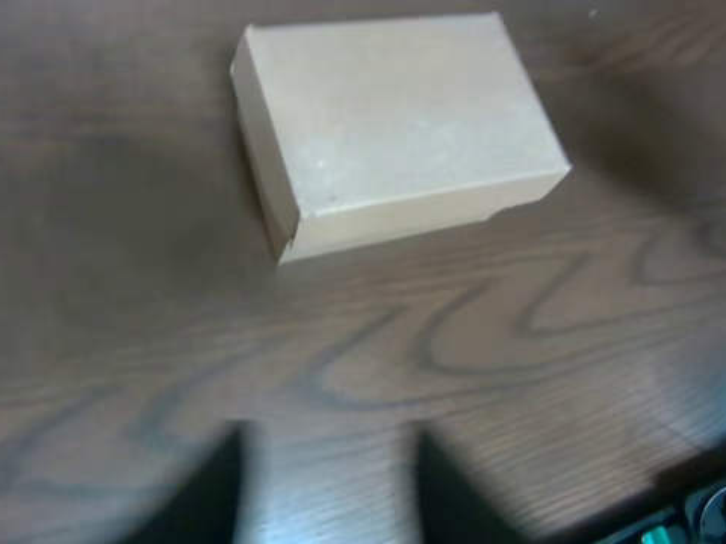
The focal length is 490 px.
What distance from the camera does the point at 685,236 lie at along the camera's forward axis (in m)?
0.50

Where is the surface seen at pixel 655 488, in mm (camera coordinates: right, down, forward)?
(238, 178, 417)

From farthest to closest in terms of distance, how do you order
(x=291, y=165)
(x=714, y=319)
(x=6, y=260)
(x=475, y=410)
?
(x=714, y=319)
(x=475, y=410)
(x=6, y=260)
(x=291, y=165)

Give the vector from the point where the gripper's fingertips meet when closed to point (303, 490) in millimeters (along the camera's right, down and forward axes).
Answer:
(-33, 117, 240)

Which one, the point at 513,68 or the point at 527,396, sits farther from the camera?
the point at 527,396

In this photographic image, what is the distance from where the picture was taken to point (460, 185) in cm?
31.2

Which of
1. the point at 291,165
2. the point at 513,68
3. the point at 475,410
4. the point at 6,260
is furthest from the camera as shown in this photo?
the point at 475,410

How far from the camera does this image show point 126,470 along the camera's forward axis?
12.01 inches

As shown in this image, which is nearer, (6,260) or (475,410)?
(6,260)

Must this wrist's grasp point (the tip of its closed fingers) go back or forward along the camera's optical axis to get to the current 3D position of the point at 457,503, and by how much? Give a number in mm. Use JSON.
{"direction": "back", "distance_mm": 29}

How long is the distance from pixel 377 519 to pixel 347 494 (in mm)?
27

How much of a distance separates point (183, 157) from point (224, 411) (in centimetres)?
19.5

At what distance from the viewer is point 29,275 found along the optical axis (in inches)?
12.50

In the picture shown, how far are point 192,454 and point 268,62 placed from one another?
0.26 meters

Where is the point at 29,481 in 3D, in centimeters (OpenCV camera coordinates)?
(-20.7, 13.0, 28.7)

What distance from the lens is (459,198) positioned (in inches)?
12.86

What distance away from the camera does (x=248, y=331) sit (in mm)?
353

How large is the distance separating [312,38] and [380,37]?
0.157 ft

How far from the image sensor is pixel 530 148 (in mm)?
339

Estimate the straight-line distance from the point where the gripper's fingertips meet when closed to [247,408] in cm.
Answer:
26.1

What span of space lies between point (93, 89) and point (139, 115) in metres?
0.04

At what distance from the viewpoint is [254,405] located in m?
0.34

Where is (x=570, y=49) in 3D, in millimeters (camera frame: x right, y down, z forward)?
(217, -235, 532)

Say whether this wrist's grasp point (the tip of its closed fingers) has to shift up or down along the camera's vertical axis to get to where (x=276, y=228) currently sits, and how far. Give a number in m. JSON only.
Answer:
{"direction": "up", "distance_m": 0.066}

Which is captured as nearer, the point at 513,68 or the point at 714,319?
the point at 513,68

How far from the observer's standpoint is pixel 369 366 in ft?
1.22

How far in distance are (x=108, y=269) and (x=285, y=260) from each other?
12.6 cm
